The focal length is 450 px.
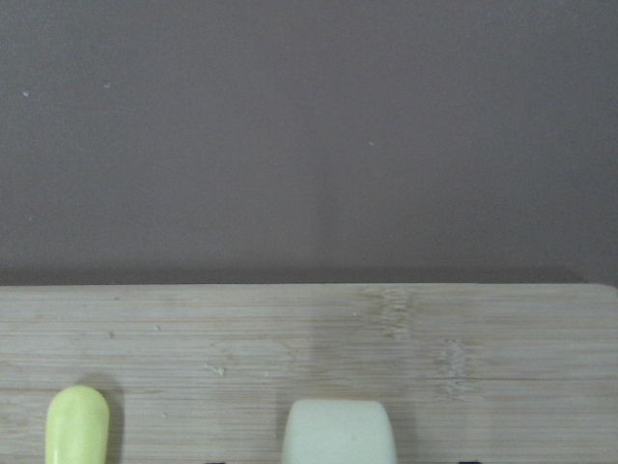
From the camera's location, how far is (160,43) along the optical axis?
0.192 metres

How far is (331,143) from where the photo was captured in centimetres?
18.8

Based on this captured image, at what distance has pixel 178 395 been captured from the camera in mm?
169

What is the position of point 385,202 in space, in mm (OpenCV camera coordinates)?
(32, -13, 186)

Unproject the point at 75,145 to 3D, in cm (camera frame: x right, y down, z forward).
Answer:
(-10.0, -3.8, 19.2)

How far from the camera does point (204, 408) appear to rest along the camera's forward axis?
0.551 feet

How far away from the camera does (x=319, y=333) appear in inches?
6.61

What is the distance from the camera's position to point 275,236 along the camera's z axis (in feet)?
0.614

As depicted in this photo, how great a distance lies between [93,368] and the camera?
0.559 ft

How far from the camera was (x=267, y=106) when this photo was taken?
18.9 cm

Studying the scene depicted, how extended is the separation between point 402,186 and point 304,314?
66mm

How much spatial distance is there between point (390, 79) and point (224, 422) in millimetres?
151

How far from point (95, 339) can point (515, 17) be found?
21.3 centimetres

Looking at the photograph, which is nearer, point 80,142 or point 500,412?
point 500,412

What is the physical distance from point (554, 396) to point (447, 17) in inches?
6.10

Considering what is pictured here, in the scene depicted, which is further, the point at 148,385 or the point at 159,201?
the point at 159,201

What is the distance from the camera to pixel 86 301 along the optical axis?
172mm

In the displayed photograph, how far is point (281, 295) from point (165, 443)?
0.230ft

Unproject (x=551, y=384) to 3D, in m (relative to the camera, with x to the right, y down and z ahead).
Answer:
(0.088, 0.055, 0.163)

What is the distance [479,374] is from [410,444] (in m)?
0.036
